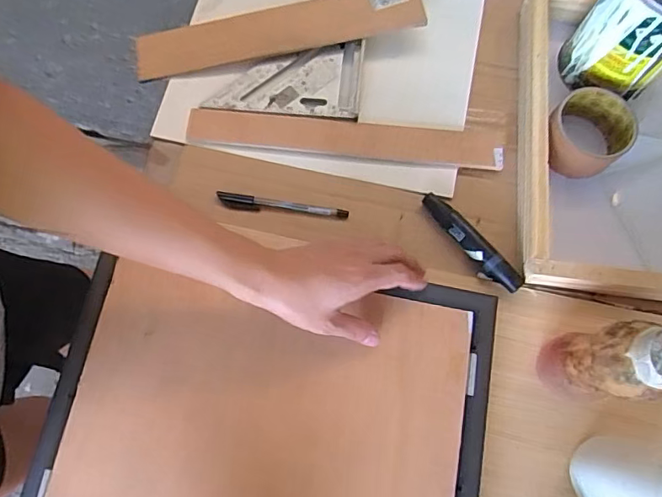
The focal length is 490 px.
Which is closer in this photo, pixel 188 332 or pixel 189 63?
pixel 188 332

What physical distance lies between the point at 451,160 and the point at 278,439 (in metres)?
0.347

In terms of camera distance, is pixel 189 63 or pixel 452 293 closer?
pixel 452 293

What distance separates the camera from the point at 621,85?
1.831 feet

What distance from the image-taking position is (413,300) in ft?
1.612

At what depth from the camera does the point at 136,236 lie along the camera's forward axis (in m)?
0.367

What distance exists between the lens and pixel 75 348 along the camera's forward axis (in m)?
0.462

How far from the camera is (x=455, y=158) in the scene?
0.560 meters

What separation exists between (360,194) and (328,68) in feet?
0.522

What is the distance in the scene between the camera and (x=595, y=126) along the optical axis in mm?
572

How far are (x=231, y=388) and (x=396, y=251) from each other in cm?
20.0

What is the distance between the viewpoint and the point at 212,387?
1.505ft

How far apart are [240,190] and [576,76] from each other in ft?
1.332

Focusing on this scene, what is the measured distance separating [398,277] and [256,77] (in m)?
0.303

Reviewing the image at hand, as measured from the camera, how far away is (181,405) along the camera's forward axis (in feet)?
1.483

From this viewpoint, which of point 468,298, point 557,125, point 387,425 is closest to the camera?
point 387,425

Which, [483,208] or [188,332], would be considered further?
[483,208]

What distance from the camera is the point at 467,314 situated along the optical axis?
486 millimetres

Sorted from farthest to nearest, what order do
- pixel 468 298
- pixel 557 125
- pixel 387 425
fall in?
pixel 557 125 → pixel 468 298 → pixel 387 425

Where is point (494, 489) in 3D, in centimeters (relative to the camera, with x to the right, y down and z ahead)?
(15.2, 22.5, 46.1)

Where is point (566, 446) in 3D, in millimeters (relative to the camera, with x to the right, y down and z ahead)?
(223, 189, 475)

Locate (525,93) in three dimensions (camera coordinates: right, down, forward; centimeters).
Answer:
(22.3, -17.9, 58.2)

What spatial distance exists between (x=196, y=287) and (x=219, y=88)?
24.7 centimetres
